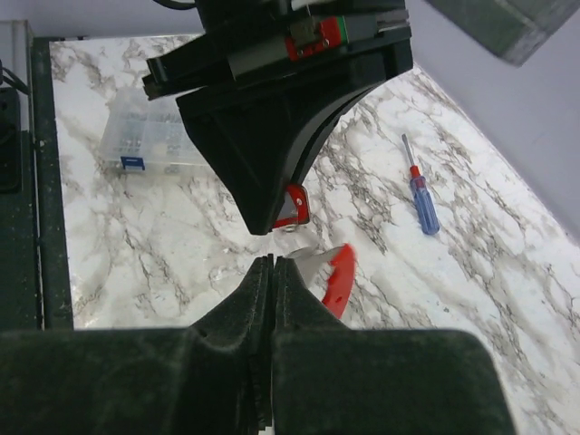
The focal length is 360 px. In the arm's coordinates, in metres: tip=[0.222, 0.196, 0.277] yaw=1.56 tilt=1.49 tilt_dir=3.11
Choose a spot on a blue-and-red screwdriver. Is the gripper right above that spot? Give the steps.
Blue-and-red screwdriver: at (421, 195)
Where the gripper would land: (238, 386)
Offset right in the image ≈ 0.253 m
Offset up in the image ≈ 0.268 m
Image right, in the arm's axes = (cos(yaw), sin(yaw)) = (cos(1.56), sin(1.56)) = (0.011, 1.000)
Image up, in the arm's axes = (-sin(yaw), cos(yaw)) = (-1.000, 0.011)
Move = offset right * image right + offset up * image up = 0.253 * (0.011, 1.000) + 0.268 * (-1.000, 0.011) = (-0.265, 0.256) m
Target = tip + move = (0.222, 0.196) + (-0.265, 0.256) = (-0.043, 0.452) m
Length of the move = sqrt((-0.265)^2 + 0.256^2) = 0.368 m
Lined up (within 0.02 m)? 0.368 >= 0.02, so no
